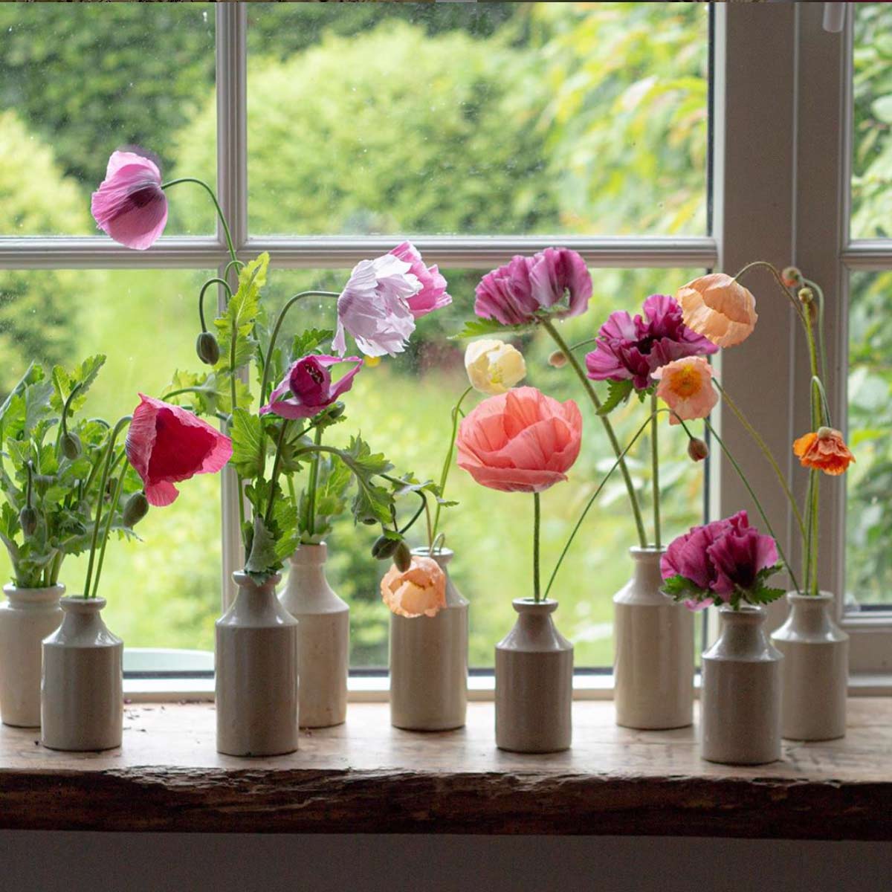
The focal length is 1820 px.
The physical width of the stoneware bud vase at (431, 663) comes out to 0.06 m.
The physical width of the window glass pane at (481, 511) comes out to 0.42 m.
The physical width of the coral poppy flower at (520, 441) comes out to 0.10 m.
The physical width of the paper crepe flower at (643, 343) comes out to 0.08 m.
In real life, the stoneware bud vase at (431, 663) is about 0.15 m long.
distance from the window glass pane at (481, 511) to the tall cream vase at (318, 638) is roughly 0.22 m
The distance from the camera to the paper crepe flower at (643, 343) is 1.38 m.
The 3D distance between the coral poppy flower at (520, 441) and the stoneware bud vase at (431, 663) comes to 0.21 m.
